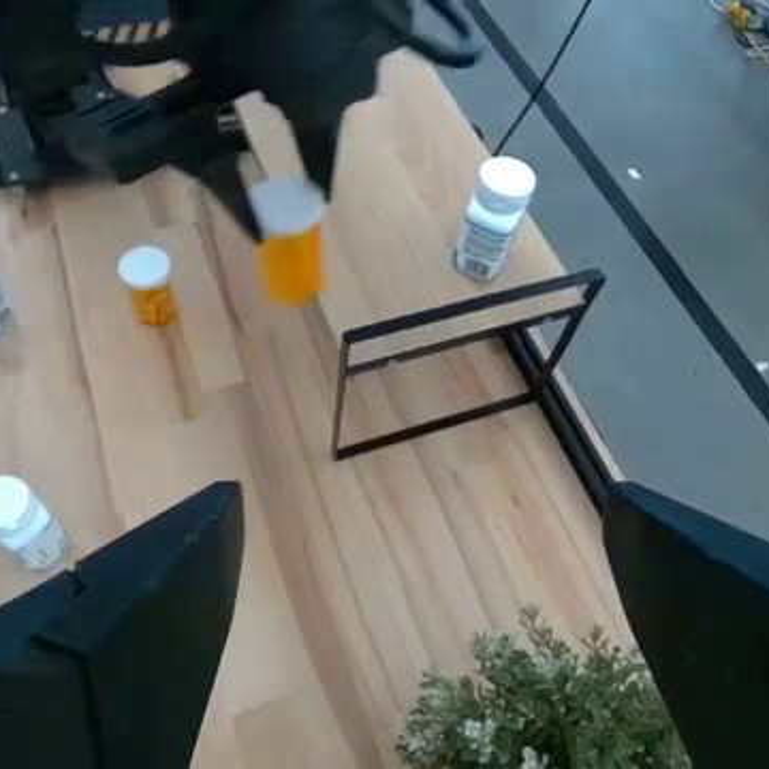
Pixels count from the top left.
### Of the two ends of the x-interval covering the white cap at pixel (507, 180) and the white medicine bottle at pixel (9, 511), which, left or right, is set by the white cap at pixel (507, 180)?
right

### Suppose a robot drags the white cap at pixel (507, 180) a little to the right. Relative to the image, is that toward the centre or away from the centre?
away from the centre

### Would shifting the white medicine bottle at pixel (9, 511) a little to the left in the picture bring it closer to the translucent orange medicine bottle at pixel (289, 201) there?
no

